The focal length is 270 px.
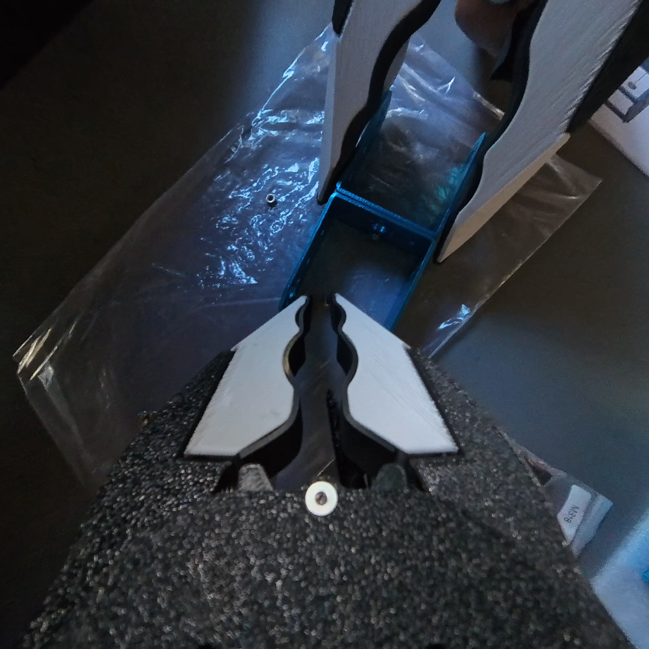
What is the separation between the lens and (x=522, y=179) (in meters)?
0.110

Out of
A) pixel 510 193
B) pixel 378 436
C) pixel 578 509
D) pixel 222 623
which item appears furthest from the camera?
pixel 578 509

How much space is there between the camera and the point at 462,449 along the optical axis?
0.064m

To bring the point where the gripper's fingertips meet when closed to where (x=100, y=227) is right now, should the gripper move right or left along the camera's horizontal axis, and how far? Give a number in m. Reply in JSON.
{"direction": "left", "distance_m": 0.132}

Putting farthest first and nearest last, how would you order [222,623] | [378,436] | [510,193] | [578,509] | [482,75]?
[482,75] → [578,509] → [510,193] → [378,436] → [222,623]

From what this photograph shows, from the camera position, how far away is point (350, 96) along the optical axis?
4.47 inches

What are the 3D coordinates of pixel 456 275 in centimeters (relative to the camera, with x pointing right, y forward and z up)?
(7.4, 15.3, 2.8)

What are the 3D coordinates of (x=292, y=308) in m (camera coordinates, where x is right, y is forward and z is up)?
(-0.014, 0.119, 0.007)

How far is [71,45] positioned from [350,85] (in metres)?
0.193

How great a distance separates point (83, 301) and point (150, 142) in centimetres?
10.2

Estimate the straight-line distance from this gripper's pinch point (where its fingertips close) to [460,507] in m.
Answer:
0.115

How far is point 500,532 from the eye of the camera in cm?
5.0

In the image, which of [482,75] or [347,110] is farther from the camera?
[482,75]

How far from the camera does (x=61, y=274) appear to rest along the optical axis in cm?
16.0

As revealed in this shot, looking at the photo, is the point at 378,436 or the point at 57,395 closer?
the point at 378,436

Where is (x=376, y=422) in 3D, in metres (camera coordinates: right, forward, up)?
(0.013, 0.070, -0.025)

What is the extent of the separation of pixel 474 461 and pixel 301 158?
0.555 ft

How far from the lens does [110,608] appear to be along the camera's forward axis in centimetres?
3.9

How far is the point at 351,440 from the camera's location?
72 millimetres

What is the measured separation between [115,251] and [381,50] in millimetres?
167

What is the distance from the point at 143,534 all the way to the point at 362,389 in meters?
0.056

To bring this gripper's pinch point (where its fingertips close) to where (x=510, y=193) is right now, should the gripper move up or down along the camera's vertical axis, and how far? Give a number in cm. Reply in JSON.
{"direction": "up", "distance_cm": 4.0}

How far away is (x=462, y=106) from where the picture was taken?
6.25 inches

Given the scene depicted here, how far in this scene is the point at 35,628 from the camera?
4.1 centimetres

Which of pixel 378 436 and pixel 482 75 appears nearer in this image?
pixel 378 436

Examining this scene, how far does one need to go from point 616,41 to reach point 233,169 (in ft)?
0.535

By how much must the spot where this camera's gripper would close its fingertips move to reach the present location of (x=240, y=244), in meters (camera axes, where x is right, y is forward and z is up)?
(-0.048, 0.006, 0.031)
